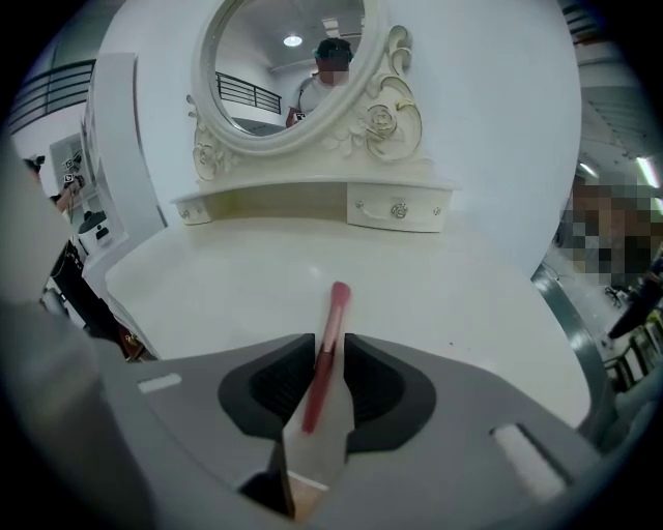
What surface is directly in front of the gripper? A white vanity tabletop
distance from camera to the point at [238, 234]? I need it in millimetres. 293
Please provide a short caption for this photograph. Gripper at a white vanity table
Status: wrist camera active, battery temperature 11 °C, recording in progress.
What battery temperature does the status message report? The reported battery temperature is 11 °C.
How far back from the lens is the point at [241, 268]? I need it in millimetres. 204
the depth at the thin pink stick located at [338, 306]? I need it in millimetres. 133
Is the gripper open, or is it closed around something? The gripper is closed around a slender pink object.
